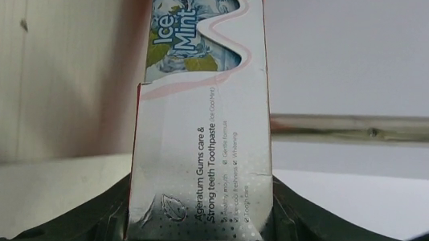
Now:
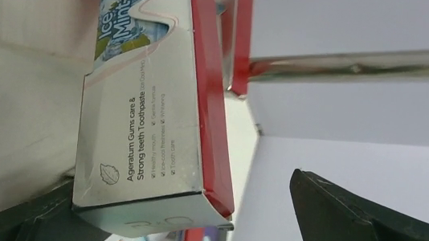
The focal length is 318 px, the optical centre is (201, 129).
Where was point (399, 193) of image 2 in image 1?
[364, 224]
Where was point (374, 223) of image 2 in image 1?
on the gripper
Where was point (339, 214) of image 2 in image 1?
on the gripper
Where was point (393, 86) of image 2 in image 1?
hidden
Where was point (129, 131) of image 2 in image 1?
moved
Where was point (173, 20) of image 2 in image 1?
moved
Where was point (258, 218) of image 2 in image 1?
out of view
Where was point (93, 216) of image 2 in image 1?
on the gripper
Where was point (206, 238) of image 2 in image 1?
out of view
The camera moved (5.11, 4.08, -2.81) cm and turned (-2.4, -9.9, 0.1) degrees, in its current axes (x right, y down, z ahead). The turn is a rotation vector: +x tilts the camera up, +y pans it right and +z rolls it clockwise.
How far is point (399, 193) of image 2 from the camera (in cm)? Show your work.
In image 1: (364, 224)
Lens distortion: small
Without the rotation = (364, 224) rotated by (2.4, 9.9, -0.1) degrees = (438, 219)
Shift in x = 438 - 399 = 39 px
Pixels from centre = 438 - 201 = 237 px
Depth = (focal length × move right - pixels from centre × move ahead) / shift = (318 × 5.11 - 237 × (-2.81)) / 39 = (1624.98 - (-665.97)) / 39 = 2290.95 / 39 = 58.7 cm
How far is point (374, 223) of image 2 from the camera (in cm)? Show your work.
In image 1: it moves with the camera, so can't triangulate
Depth ≈ 7.9 cm
